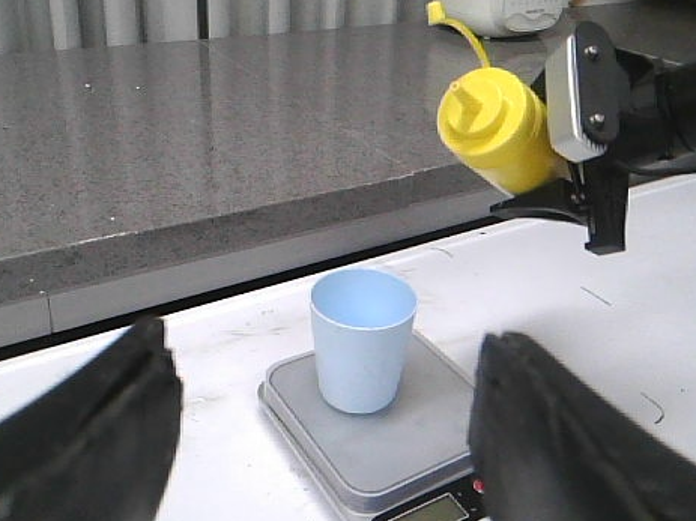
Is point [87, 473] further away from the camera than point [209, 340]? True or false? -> false
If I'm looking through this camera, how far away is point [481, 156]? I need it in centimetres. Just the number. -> 46
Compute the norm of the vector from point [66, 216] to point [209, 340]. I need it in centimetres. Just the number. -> 17
